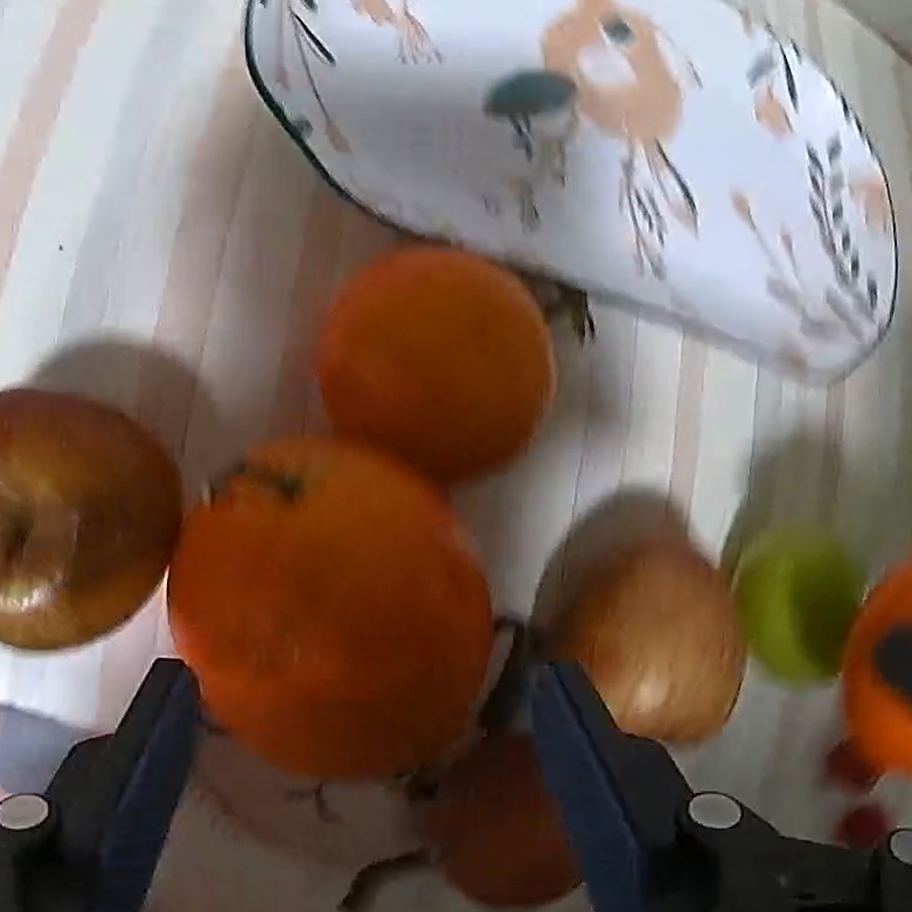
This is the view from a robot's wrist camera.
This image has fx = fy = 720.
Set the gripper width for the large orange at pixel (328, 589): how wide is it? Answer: 7.0 cm
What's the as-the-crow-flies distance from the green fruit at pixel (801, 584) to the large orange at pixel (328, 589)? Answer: 16.7 cm
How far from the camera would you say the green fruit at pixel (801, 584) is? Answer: 20.5 cm
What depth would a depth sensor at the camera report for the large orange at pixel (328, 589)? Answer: 13.7 cm
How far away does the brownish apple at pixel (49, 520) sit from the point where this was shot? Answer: 14.0 cm
